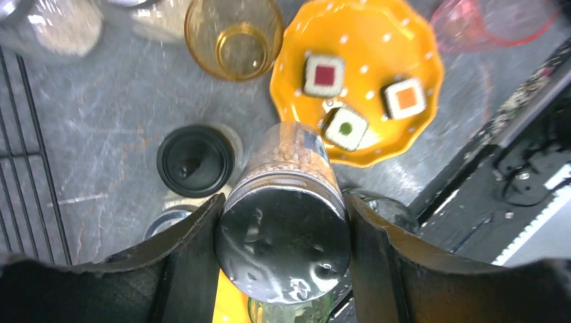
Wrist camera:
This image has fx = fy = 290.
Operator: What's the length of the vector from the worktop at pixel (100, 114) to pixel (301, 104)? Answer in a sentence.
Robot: Taking depth into account, the worktop at pixel (100, 114) and pixel (301, 104) are 9.1 in apart.
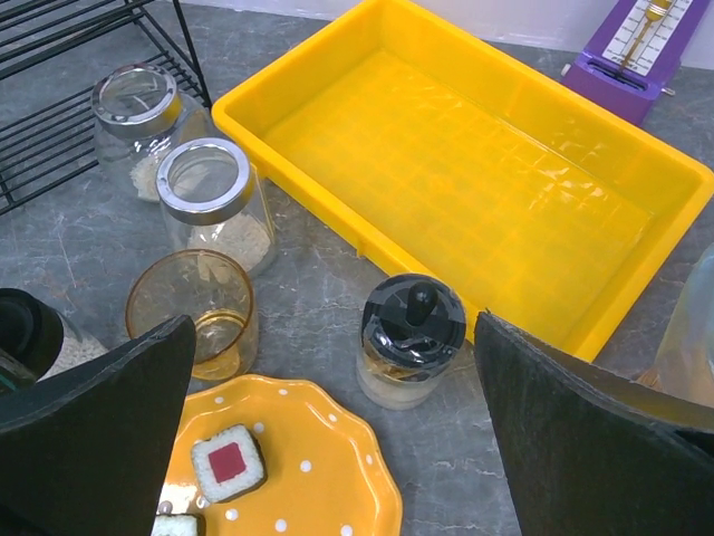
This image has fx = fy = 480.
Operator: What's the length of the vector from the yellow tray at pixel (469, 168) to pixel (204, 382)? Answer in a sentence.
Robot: Taking depth into account, the yellow tray at pixel (469, 168) and pixel (204, 382) are 12.4 in apart.
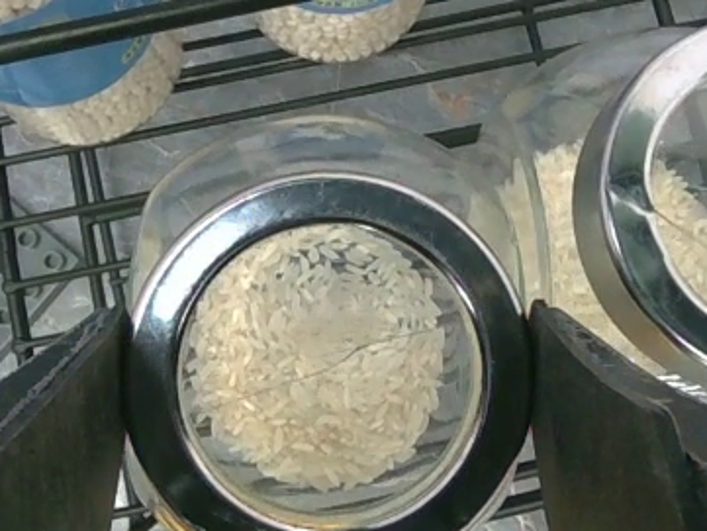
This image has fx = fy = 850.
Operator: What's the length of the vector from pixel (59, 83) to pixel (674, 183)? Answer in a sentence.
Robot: Taking depth into account, pixel (59, 83) and pixel (674, 183) are 5.4 in apart.
